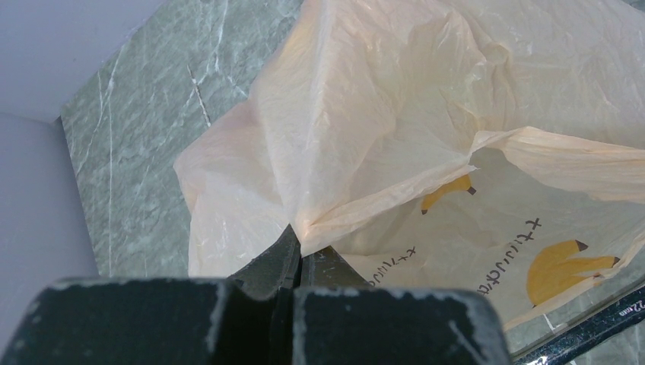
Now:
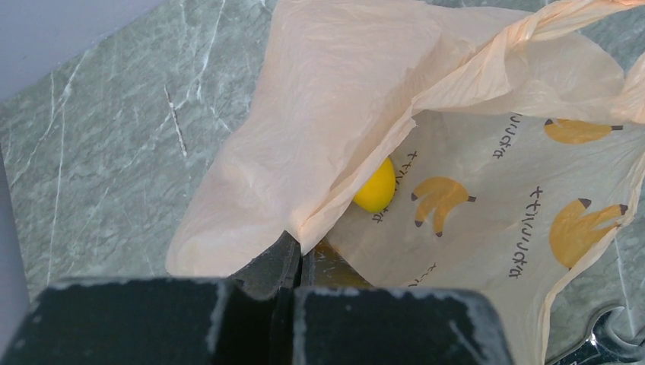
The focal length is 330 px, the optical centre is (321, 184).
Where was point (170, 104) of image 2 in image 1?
[193, 80]
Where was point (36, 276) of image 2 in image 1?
[101, 250]
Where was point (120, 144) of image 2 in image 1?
[155, 125]
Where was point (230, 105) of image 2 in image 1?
[245, 71]
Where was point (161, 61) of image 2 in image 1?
[183, 42]
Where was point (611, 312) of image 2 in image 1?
out of view
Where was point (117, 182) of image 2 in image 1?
[155, 160]
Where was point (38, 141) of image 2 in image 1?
[93, 133]
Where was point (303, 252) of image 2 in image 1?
on the gripper
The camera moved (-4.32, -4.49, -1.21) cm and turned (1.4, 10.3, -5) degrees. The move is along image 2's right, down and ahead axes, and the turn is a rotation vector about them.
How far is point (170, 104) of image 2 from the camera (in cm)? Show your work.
In image 1: (193, 80)
Lens distortion: small
With the camera's turn undone = (193, 80) rotated by (-1.4, -10.3, 5) degrees = (131, 66)
Parallax in x = 131 − 170 = -39 px
Pixels from centre = 131 − 321 = -190 px
Depth = (focal length × move right − pixels from centre × move ahead) / parallax = (330 × (-4.32) − (-190) × (-1.21)) / (-39) = (-1425.6 − 229.9) / (-39) = -1655.5 / (-39) = 42.4 cm
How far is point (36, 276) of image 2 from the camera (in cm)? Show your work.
In image 1: (101, 250)
Lens distortion: small
With the camera's turn undone = (101, 250) rotated by (-1.4, -10.3, 5) degrees = (-6, 244)
Parallax in x = -6 − 36 = -42 px
Pixels from centre = -6 − 321 = -327 px
Depth = (focal length × move right − pixels from centre × move ahead) / parallax = (330 × (-4.32) − (-327) × (-1.21)) / (-42) = (-1425.6 − 395.67) / (-42) = -1821.27 / (-42) = 43.4 cm
